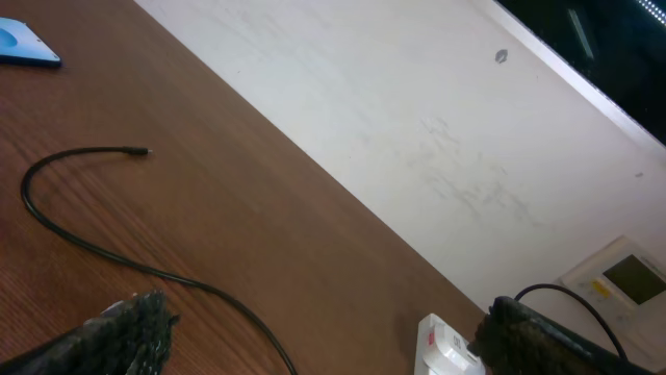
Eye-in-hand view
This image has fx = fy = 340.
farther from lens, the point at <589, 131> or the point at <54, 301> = the point at <589, 131>
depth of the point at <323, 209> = 53 cm
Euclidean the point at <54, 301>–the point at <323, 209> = 36 cm
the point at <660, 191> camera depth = 51 cm
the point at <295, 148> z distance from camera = 64 cm
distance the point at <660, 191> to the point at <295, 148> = 59 cm
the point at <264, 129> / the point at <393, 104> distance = 23 cm
